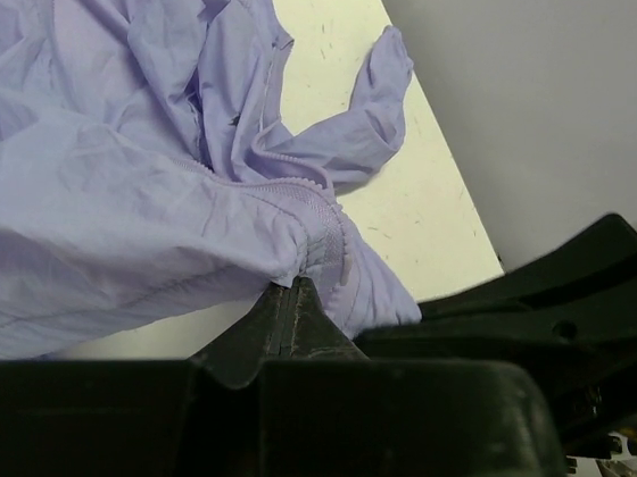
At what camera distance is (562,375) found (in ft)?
0.577

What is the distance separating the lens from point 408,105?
65.5cm

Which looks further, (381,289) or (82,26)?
(82,26)

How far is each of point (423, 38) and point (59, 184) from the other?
0.685 m

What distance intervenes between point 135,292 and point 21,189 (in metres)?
0.059

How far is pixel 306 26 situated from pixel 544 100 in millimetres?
344

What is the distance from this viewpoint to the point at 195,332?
13.86 inches

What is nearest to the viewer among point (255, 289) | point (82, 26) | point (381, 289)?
point (255, 289)

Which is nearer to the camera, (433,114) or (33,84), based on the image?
(33,84)

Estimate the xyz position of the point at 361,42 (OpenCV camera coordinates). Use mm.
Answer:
(60, -277, 629)

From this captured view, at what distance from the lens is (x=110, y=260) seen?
14.9 cm

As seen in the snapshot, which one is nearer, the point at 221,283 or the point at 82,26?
the point at 221,283

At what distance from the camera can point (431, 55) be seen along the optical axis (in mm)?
718

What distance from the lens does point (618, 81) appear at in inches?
22.04

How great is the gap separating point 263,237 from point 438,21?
0.678 meters

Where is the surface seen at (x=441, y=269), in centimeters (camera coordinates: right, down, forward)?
(16.0, 4.0, 58.2)

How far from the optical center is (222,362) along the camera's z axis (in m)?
0.077

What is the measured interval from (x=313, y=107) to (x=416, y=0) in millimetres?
336

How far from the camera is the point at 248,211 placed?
156 millimetres

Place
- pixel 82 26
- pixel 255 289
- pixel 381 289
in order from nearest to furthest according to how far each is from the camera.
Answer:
1. pixel 255 289
2. pixel 381 289
3. pixel 82 26

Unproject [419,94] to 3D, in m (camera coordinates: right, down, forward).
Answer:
(0.154, -0.220, 0.683)

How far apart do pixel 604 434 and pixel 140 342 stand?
0.285 meters

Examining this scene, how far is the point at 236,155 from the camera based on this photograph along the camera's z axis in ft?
1.245
